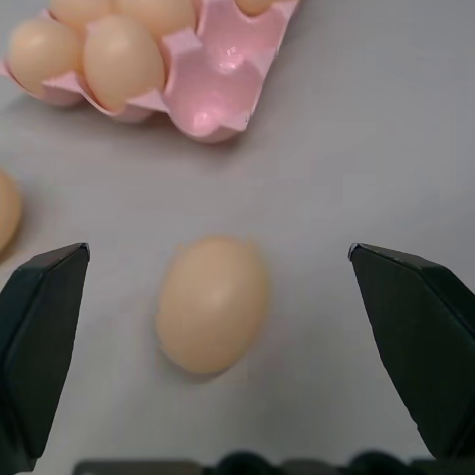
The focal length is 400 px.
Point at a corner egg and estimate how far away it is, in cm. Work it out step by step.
Location: (124, 60)
Edge pixels: (86, 77), (155, 43)
Size in the image = √((155 - 86)² + (77 - 43)²) = 77 px
True size ≈ 3.8 cm
Distance from the camera = focal length × true size / size in the image = 400 × 3.8 / 77 = 19.7 cm
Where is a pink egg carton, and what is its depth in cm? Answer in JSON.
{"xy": [219, 62], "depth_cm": 22.4}
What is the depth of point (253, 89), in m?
0.191
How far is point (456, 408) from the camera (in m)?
0.065
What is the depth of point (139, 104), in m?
0.183
